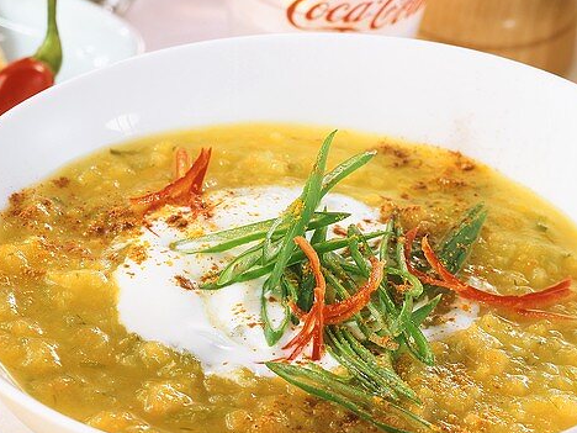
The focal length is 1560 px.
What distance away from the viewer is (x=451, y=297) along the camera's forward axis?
2.03 metres

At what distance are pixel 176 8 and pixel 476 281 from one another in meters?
1.46

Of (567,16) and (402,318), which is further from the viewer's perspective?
(567,16)

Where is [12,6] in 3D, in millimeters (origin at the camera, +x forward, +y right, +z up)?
(3054, -531, 406)

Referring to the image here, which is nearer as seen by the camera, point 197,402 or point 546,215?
point 197,402

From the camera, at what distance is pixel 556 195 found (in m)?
2.26

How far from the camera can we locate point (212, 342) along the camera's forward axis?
1.94m

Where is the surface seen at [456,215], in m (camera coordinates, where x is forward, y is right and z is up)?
(2.19, 0.24, 0.00)

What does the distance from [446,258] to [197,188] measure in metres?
0.38

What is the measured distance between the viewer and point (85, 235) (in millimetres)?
2124

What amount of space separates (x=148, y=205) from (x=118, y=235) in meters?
0.08

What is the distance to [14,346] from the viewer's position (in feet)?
6.34

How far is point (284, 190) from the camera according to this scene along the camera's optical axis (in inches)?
87.4

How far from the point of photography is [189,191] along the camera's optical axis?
2.20 metres

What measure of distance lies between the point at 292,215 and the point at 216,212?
147 millimetres

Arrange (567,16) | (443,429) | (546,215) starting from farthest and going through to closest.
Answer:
(567,16) > (546,215) > (443,429)

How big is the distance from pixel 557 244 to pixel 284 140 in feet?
1.47

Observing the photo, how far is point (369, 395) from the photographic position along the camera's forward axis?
1.85m

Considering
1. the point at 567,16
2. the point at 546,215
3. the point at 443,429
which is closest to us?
the point at 443,429

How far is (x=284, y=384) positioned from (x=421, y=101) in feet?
2.09

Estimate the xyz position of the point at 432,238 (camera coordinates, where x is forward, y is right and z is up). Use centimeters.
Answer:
(213, 20, -3)

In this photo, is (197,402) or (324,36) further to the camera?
(324,36)

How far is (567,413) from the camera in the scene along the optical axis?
1854 mm
